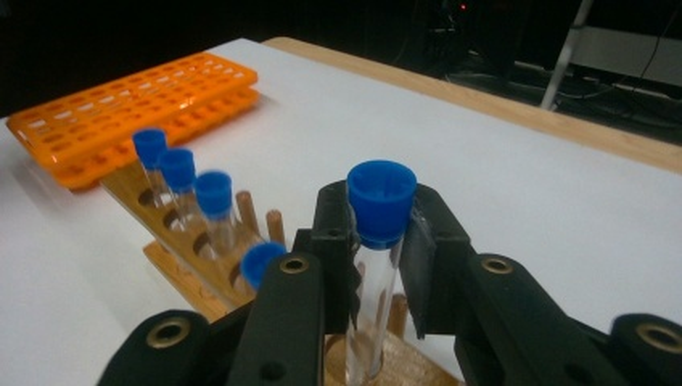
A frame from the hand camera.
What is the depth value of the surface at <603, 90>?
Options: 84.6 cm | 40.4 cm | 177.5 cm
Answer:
177.5 cm
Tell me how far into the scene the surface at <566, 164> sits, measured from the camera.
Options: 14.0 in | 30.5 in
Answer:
14.0 in
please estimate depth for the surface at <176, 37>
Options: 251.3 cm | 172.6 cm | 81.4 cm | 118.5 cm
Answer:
118.5 cm
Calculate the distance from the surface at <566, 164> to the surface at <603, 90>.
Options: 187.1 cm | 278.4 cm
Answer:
187.1 cm
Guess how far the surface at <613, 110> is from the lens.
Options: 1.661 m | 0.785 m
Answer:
1.661 m
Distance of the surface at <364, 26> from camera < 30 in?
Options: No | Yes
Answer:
No
